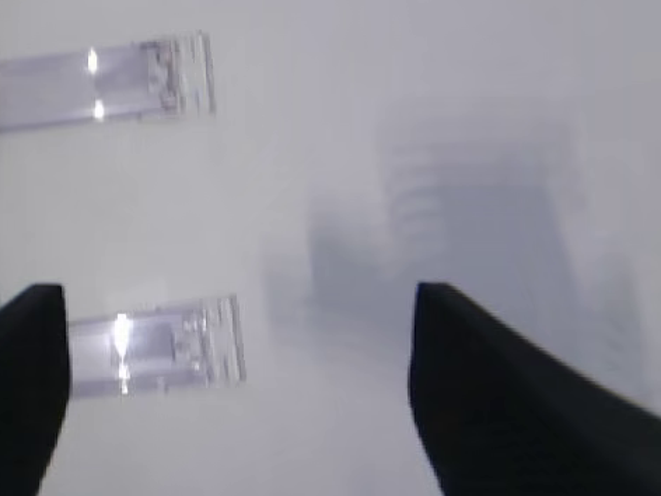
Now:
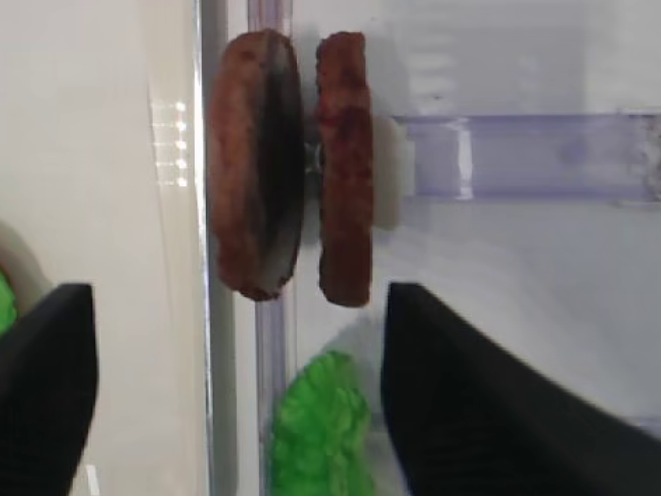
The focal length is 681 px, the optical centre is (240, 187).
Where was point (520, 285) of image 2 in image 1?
[75, 193]
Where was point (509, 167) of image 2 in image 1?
[56, 97]
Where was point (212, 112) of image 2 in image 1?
out of view
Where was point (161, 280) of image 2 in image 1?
out of view
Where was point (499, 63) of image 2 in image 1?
[41, 18]
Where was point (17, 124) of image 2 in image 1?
out of view
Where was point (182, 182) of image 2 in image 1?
out of view
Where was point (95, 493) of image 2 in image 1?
out of view
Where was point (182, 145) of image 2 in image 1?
out of view
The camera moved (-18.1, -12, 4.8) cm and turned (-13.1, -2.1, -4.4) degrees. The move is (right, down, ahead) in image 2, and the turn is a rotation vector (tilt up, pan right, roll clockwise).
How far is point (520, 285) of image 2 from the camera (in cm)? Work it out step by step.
Same point in image 1: (75, 193)
Lens distortion: small
Without the rotation = (75, 193) rotated by (13.1, 2.1, 4.4) degrees = (103, 23)
Shift in x = 103 − 520 = -417 px
Pixels from centre = 103 − 240 = -137 px
Depth = (focal length × move right − pixels from centre × move ahead) / shift = (681 × (-18.1) − (-137) × 4.8) / (-417) = (-12326.1 − (-657.6)) / (-417) = -11668.5 / (-417) = 28.0 cm
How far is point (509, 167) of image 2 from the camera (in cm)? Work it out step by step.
Same point in image 1: (56, 97)
Lens distortion: small
Without the rotation = (56, 97) rotated by (13.1, 2.1, 4.4) degrees = (86, -82)
Shift in x = 86 − 509 = -423 px
Pixels from centre = 86 − 240 = -154 px
Depth = (focal length × move right − pixels from centre × move ahead) / shift = (681 × (-18.1) − (-154) × 4.8) / (-423) = (-12326.1 − (-739.2)) / (-423) = -11586.9 / (-423) = 27.4 cm
